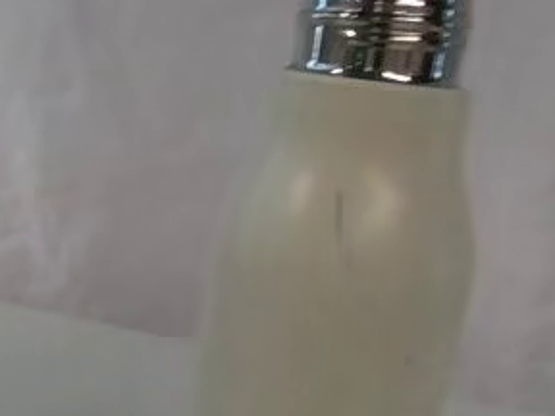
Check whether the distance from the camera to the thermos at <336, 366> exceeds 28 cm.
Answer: No
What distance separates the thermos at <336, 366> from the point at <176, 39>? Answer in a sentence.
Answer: I get 44.6 cm.
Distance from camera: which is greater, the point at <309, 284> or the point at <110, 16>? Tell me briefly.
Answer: Farther: the point at <110, 16>
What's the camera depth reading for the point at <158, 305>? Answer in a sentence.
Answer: I'd say 61.7 cm.
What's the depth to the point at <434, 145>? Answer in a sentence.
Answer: The point at <434, 145> sits about 17.7 cm away.
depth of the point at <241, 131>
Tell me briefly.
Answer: Estimated at 58.1 cm.
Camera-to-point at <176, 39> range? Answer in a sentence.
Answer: That's 58.0 cm.
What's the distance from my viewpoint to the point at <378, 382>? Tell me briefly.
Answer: 17.5 cm.
